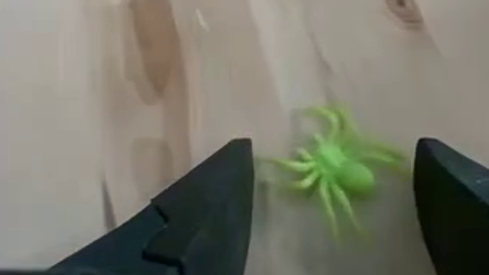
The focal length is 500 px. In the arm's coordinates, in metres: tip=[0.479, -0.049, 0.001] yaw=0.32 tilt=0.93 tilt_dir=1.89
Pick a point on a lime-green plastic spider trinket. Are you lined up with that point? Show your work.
Lime-green plastic spider trinket: pixel (332, 167)
Where the gripper would land, going straight down: (345, 174)
Gap right in the picture ≈ -0.004 m
Gap up in the picture ≈ 0.001 m
Picture right, in the arm's axes = (cos(yaw), sin(yaw)) = (cos(0.32), sin(0.32)) = (0.949, 0.315)
Picture up, in the arm's axes = (-sin(yaw), cos(yaw)) = (-0.315, 0.949)
Move = gap right × picture right + gap up × picture up = -0.004 × (0.949, 0.315) + 0.001 × (-0.315, 0.949) = (-0.004, 0.000) m
Target = tip + move = (0.479, -0.049) + (-0.004, 0.000) = (0.475, -0.049) m
Length of the move = √((-0.004)² + 0.000²) = 0.004 m
Lined up (within 0.02 m)? 0.004 < 0.02, so yes
